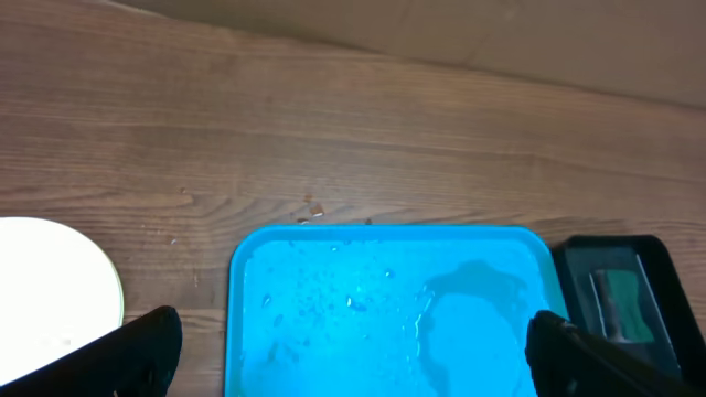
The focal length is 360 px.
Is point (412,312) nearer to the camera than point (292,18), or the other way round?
point (412,312)
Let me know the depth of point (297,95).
0.487 m
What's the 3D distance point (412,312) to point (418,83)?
0.345 m
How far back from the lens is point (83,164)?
0.379 m
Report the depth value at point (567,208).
0.547 m
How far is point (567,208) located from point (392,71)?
0.343 m
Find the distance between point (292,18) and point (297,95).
0.109 m
